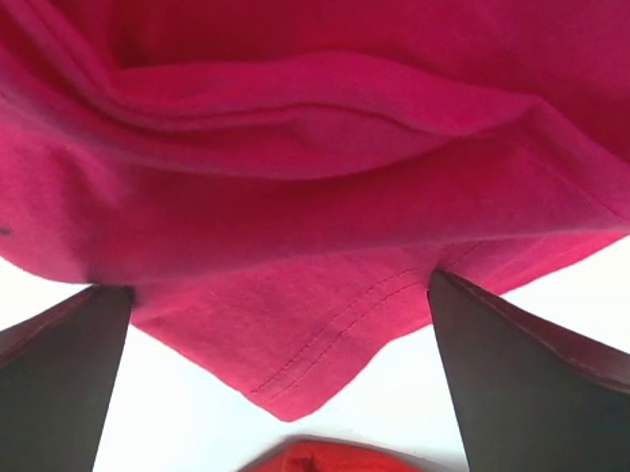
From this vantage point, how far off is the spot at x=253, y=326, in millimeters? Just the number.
162

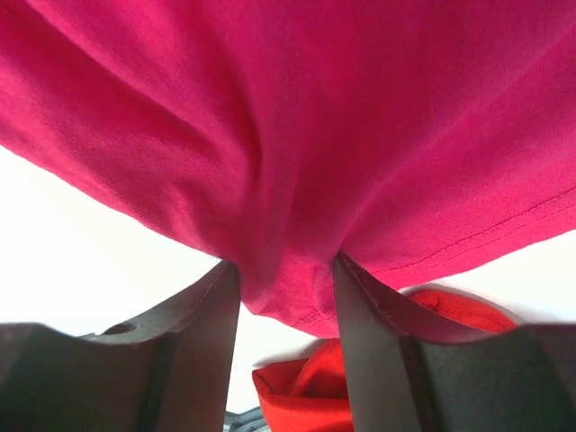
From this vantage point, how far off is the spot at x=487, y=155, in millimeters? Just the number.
108

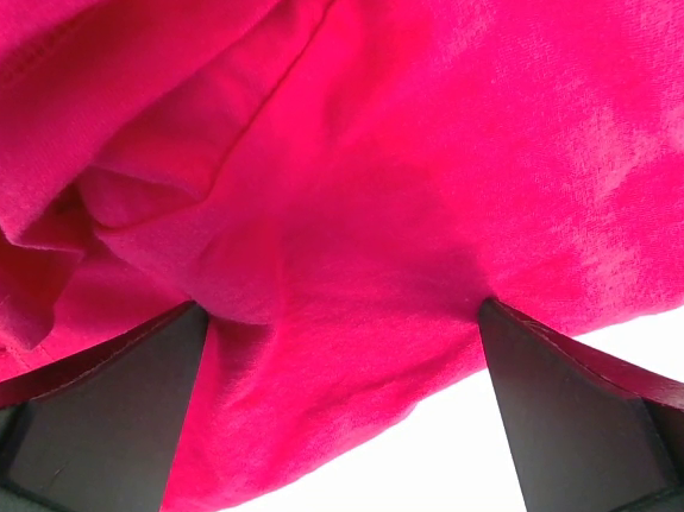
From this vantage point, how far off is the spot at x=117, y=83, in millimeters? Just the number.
95

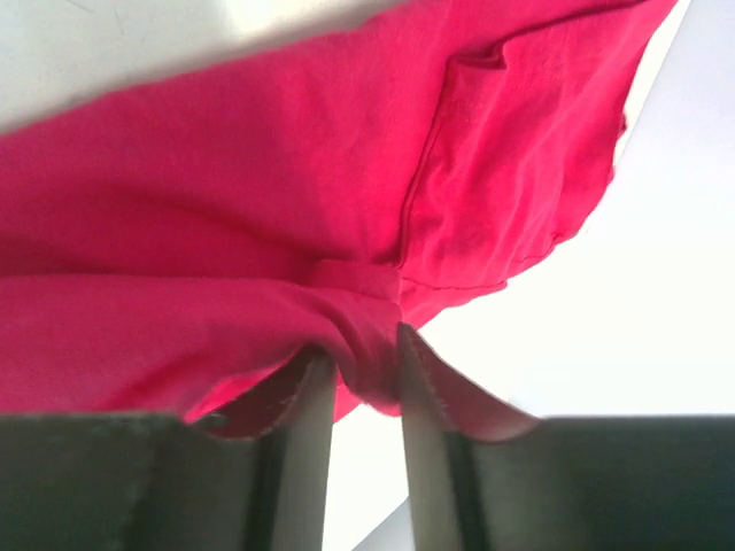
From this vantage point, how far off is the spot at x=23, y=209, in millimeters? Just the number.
107

